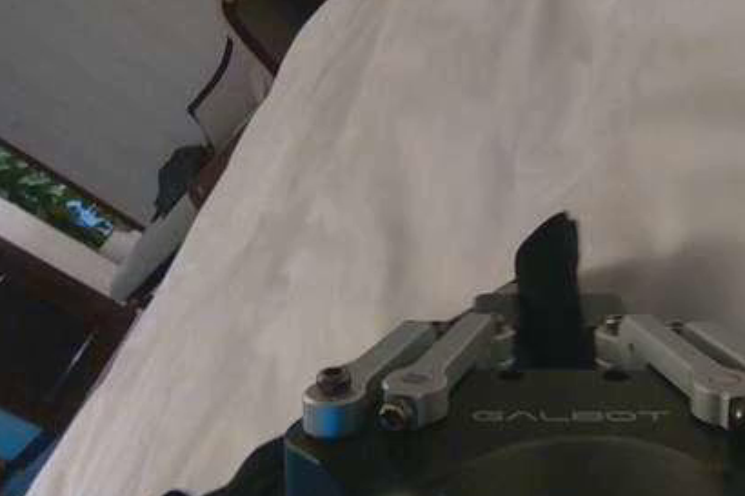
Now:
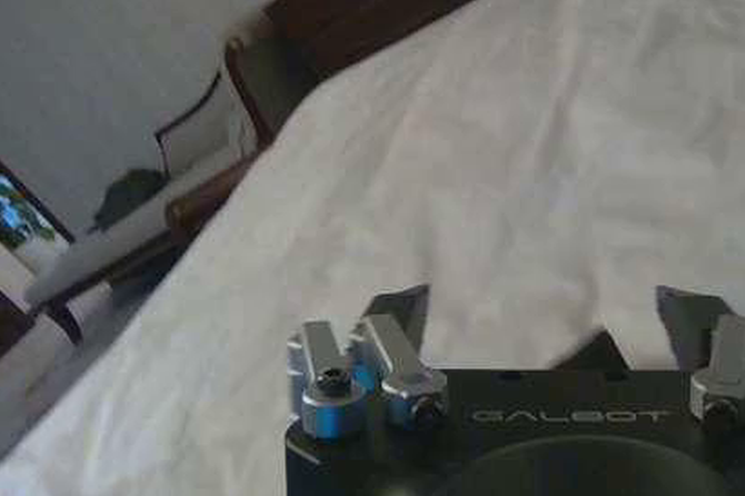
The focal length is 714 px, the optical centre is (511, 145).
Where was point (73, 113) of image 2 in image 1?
[103, 107]
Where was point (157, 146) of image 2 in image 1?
[193, 121]
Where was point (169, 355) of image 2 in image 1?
[134, 401]
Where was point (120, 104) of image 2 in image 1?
[145, 87]
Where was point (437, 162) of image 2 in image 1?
[408, 81]
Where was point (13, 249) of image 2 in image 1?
[98, 248]
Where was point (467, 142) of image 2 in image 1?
[444, 43]
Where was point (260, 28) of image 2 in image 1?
out of view
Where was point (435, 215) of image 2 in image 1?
[406, 159]
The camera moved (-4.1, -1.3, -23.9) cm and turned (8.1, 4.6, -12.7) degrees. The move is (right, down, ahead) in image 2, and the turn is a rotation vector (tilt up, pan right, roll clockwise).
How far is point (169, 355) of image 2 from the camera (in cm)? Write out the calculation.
In image 1: (134, 401)
Lens distortion: small
Without the rotation = (134, 401) rotated by (-8.1, -4.6, 12.7) degrees = (-32, 429)
Disparity in x = -32 − 169 = -201 px
Pixels from centre = -32 − 511 = -543 px
Depth = (focal length × move right − pixels from centre × move ahead) / disparity = (714 × (-4.1) − (-543) × (-23.9)) / (-201) = (-2927.4 − 12977.7) / (-201) = -15905.1 / (-201) = 79.1 cm
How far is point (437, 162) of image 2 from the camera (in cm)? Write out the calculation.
In image 1: (408, 81)
Lens distortion: small
Without the rotation = (408, 81) rotated by (-8.1, -4.6, 12.7) degrees = (355, 154)
Disparity in x = 355 − 437 = -82 px
Pixels from centre = 355 − 511 = -156 px
Depth = (focal length × move right − pixels from centre × move ahead) / disparity = (714 × (-4.1) − (-156) × (-23.9)) / (-82) = (-2927.4 − 3728.4) / (-82) = -6655.8 / (-82) = 81.2 cm
